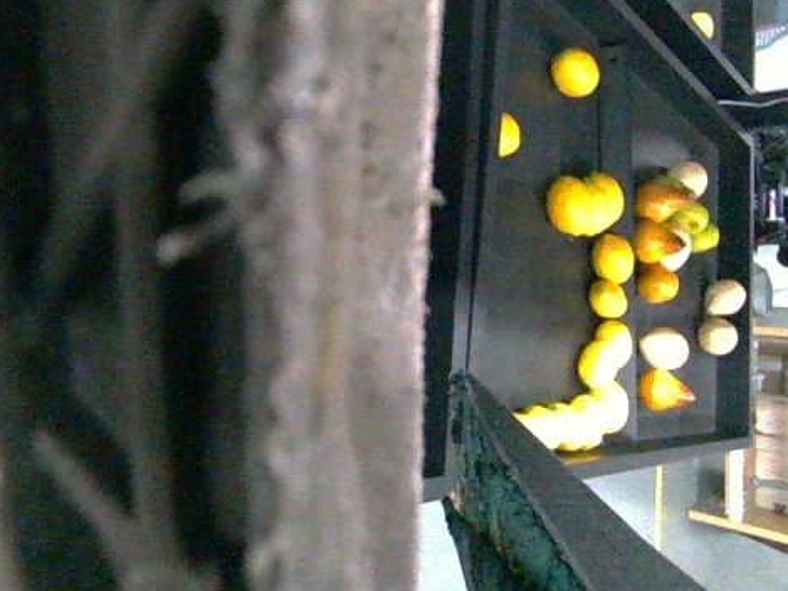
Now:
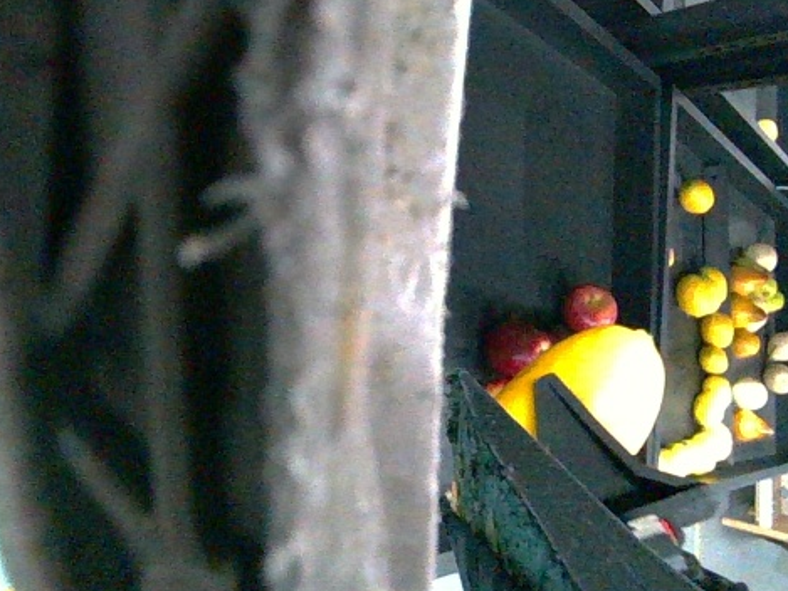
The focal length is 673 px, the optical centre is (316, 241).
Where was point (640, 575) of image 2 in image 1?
on the gripper
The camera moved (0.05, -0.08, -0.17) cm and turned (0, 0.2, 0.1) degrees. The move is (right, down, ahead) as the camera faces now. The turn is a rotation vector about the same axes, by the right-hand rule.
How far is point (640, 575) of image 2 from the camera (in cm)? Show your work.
Same point in image 1: it moves with the camera, so can't triangulate
Depth by eye ≈ 6.4 cm
